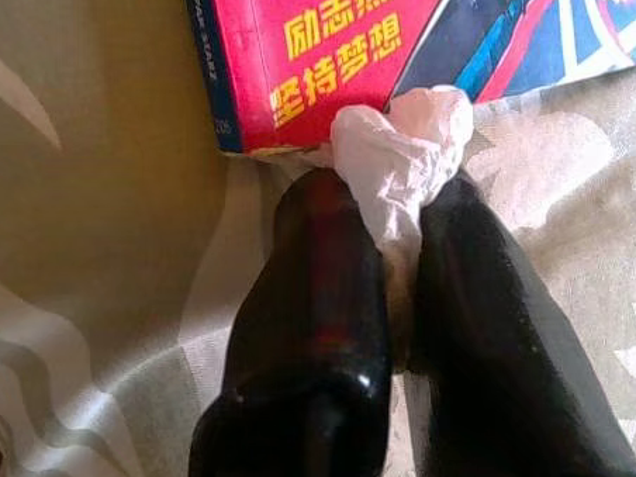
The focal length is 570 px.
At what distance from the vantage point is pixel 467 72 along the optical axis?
98 mm

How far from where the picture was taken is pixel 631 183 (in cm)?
13.4

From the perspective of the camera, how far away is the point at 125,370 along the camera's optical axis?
0.306ft

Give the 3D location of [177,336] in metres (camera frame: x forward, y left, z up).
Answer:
(0.095, 0.023, -0.016)

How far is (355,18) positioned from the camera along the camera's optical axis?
0.083m

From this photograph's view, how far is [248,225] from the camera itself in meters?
0.093

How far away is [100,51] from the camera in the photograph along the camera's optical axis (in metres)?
0.079

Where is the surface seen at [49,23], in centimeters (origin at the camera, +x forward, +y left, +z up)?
(7.6, 3.7, 3.0)

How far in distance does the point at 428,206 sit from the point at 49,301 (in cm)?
6.0

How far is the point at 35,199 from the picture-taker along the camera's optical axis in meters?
0.082

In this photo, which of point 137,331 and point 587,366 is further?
point 137,331

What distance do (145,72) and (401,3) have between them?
1.61 inches

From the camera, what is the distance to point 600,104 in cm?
12.5

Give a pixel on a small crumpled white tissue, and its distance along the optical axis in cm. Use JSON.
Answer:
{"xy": [407, 154], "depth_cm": 8.1}

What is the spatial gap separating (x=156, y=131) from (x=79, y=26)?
0.018 meters
